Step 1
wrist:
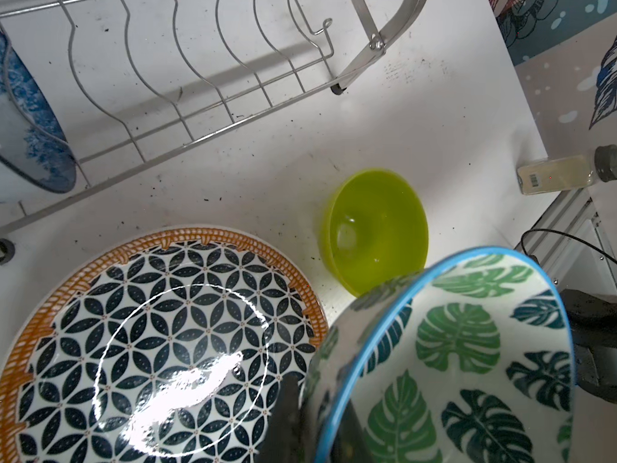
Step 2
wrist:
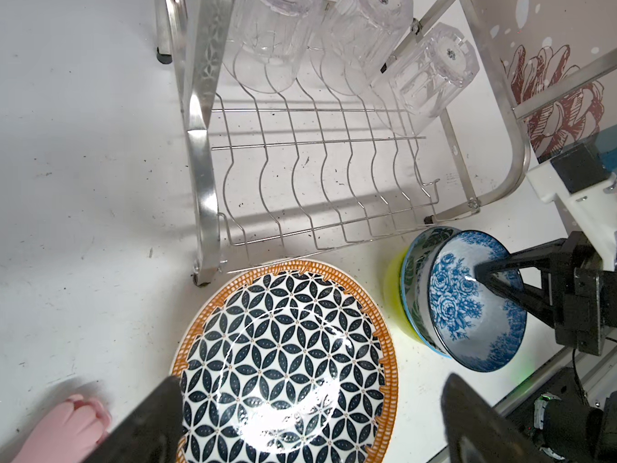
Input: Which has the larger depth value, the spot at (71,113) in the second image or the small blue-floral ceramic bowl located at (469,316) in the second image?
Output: small blue-floral ceramic bowl located at (469,316) in the second image
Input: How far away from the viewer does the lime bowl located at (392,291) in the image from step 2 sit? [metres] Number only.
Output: 0.332
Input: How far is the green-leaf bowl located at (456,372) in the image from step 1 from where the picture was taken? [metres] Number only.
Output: 0.141
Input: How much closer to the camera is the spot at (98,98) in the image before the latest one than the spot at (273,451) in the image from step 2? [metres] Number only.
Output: 0.049
